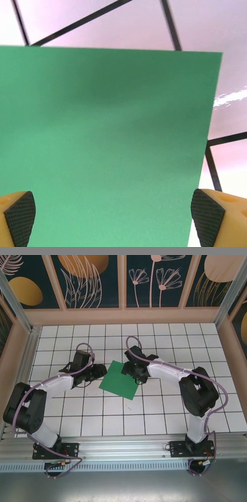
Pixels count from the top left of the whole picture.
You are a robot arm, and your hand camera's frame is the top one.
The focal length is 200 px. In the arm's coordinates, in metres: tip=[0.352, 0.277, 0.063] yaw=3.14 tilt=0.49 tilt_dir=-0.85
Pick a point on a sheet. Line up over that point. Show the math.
Sheet: at (98, 123)
Going straight down, the gripper lands at: (136, 168)
Gap right in the picture ≈ -0.026 m
Gap up in the picture ≈ 0.031 m
Picture right, in the arm's axes = (cos(yaw), sin(yaw)) = (cos(3.14), sin(3.14)) = (-1.000, 0.002)
Picture up, in the arm's axes = (-sin(yaw), cos(yaw)) = (-0.002, -1.000)
Move = gap right × picture right + gap up × picture up = -0.026 × (-1.000, 0.002) + 0.031 × (-0.002, -1.000) = (0.026, -0.031) m
Target = tip + move = (0.352, 0.277) + (0.026, -0.031) = (0.378, 0.246) m
Distance to move = √(0.026² + (-0.031)²) = 0.040 m
Lined up to begin with (within 0.02 m)? 0.040 ≥ 0.02, so no
